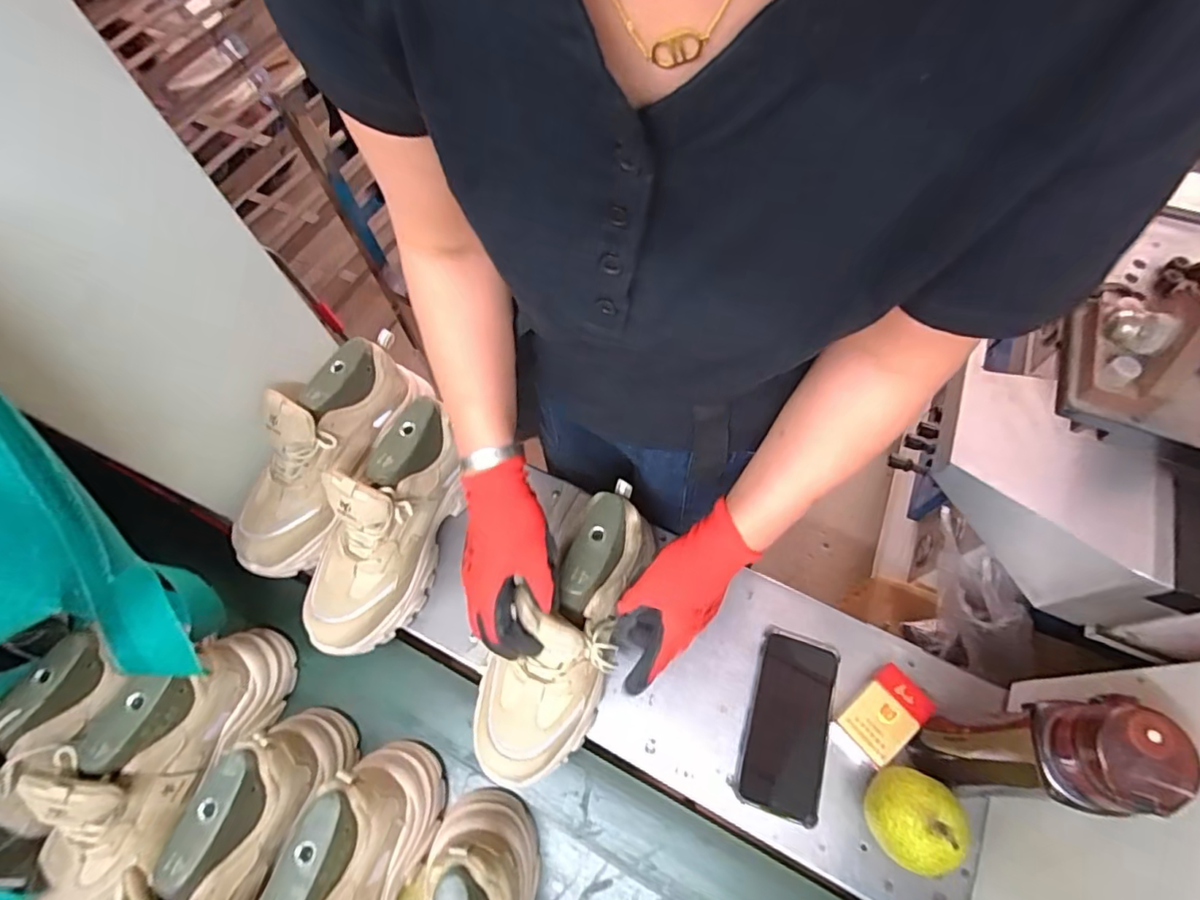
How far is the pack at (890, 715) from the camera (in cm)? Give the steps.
Edge pixels: (924, 692), (859, 761)
Actual span across the line of sight ≈ 9.4 cm
Apparent span = √((924 - 859)² + (761 - 692)²) = 95 px
Focal length ≈ 560 px
Distance from the camera = focal length × actual span / apparent span = 560 × 9.4 / 95 = 55.4 cm
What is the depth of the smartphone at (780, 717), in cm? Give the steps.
Edge pixels: (805, 640), (773, 814)
Actual span across the line of sight ≈ 17.9 cm
Apparent span = √((805 - 773)² + (814 - 640)²) = 177 px
Distance from the camera = focal length × actual span / apparent span = 560 × 17.9 / 177 = 56.6 cm
